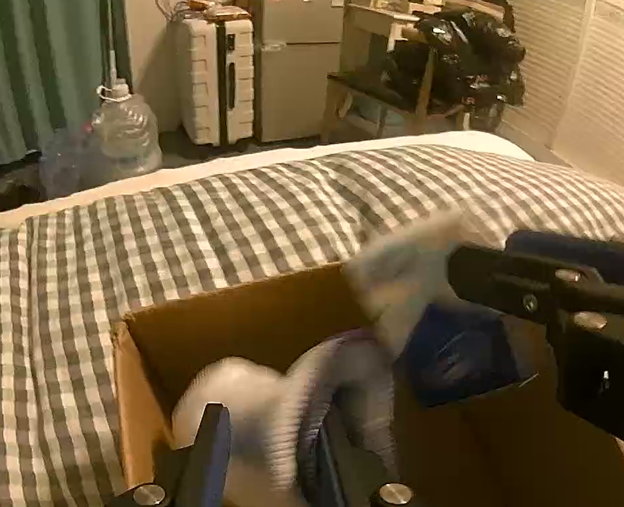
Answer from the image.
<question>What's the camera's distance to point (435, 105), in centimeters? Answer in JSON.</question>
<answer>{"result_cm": 139}</answer>
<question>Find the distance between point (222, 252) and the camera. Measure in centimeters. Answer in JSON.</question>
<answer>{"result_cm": 31}</answer>
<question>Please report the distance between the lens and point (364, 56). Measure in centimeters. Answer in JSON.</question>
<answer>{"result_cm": 204}</answer>
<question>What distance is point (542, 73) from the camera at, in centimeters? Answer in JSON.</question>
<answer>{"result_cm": 216}</answer>
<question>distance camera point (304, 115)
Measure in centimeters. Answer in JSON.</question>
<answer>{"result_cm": 196}</answer>
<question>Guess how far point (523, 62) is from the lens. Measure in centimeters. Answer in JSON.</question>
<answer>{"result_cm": 226}</answer>
